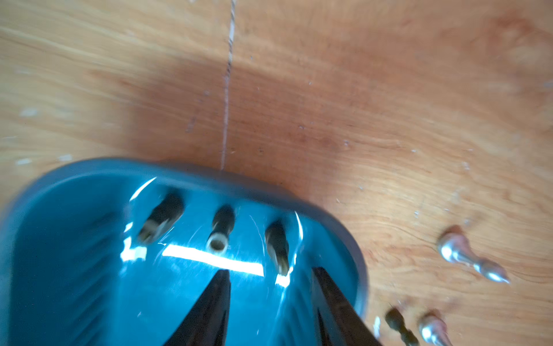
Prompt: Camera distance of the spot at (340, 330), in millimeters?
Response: 61 mm from the camera.

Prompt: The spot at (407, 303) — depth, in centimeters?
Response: About 19 cm from the camera.

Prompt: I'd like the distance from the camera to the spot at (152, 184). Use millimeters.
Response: 142 mm, roughly.

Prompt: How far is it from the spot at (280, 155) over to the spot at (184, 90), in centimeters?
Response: The distance is about 8 cm.

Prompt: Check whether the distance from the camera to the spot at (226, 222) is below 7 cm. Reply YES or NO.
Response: NO

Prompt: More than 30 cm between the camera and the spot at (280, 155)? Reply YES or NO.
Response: NO

